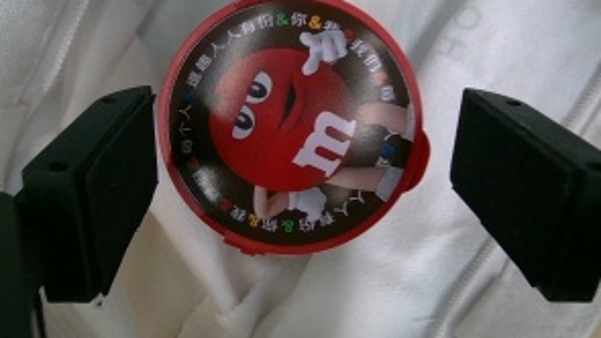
| gripper opening for the round red-lidded candy tub | 6.4 cm |
| depth of the round red-lidded candy tub | 10.5 cm |
